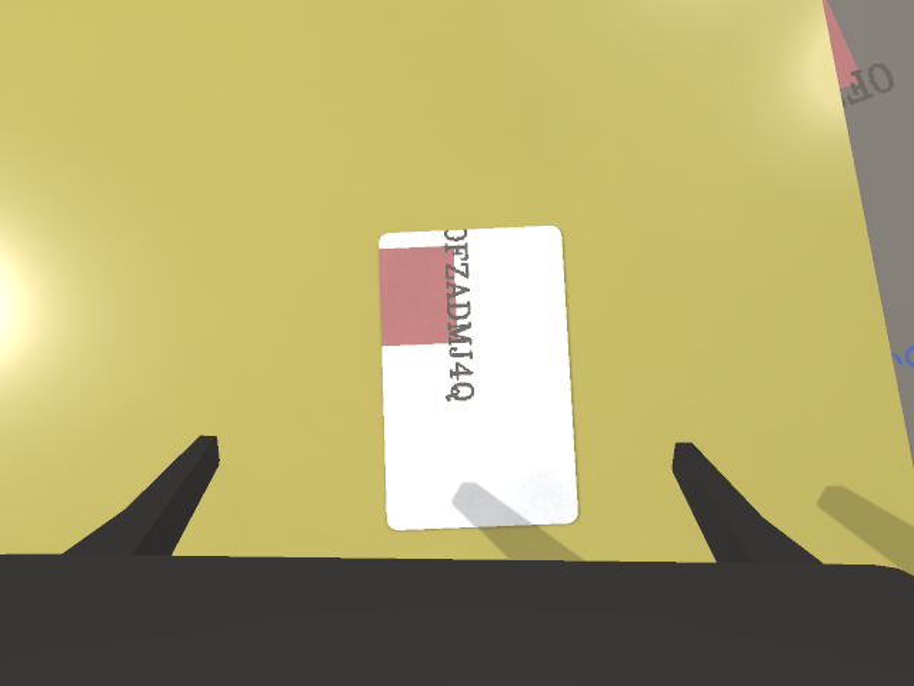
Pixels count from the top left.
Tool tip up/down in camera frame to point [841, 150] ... up
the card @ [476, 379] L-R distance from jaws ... right: 0.8 centimeters
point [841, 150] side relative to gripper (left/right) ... right
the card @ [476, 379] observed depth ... 21.4 centimeters
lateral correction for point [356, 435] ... left
